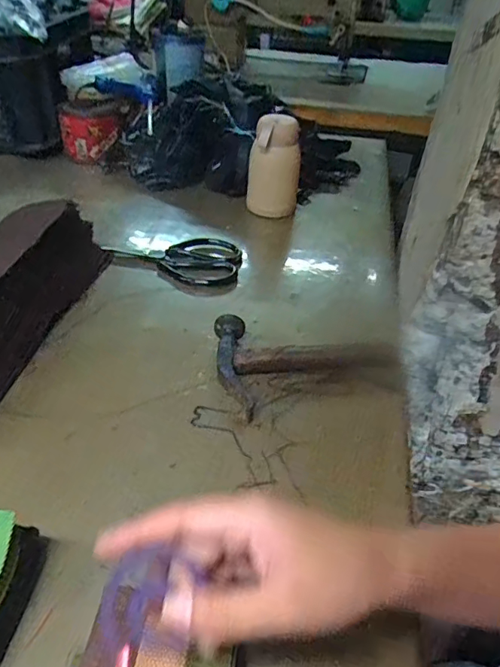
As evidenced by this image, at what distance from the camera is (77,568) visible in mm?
352

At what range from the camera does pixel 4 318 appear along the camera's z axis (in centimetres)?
48.8

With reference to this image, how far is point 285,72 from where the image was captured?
4.779 feet

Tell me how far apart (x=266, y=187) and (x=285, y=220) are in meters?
0.067

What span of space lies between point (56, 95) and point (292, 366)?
678 mm

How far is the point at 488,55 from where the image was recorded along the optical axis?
0.395 m

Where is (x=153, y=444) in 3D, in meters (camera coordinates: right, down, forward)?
(-0.085, 0.097, 0.442)

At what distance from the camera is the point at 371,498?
0.414 meters

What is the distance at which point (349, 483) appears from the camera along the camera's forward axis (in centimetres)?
42.5

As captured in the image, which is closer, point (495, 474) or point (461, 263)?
point (461, 263)

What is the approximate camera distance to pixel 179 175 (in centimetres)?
84.8

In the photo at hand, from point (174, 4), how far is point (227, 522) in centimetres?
159.9

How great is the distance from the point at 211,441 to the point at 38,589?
17.2 centimetres

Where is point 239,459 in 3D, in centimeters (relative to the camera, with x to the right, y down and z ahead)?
(-0.9, 10.8, 43.5)

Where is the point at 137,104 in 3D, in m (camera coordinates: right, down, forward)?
(-0.203, -0.414, 0.914)

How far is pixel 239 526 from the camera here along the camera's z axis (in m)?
0.252

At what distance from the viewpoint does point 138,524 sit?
0.832 feet

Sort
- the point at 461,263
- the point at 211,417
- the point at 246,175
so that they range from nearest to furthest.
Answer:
the point at 461,263 < the point at 211,417 < the point at 246,175

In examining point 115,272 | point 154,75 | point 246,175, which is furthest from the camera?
point 154,75

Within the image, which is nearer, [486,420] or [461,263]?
[461,263]

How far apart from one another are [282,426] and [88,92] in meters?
0.770

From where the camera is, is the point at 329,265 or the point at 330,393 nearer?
the point at 330,393

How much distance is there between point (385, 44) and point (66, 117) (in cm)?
133.6
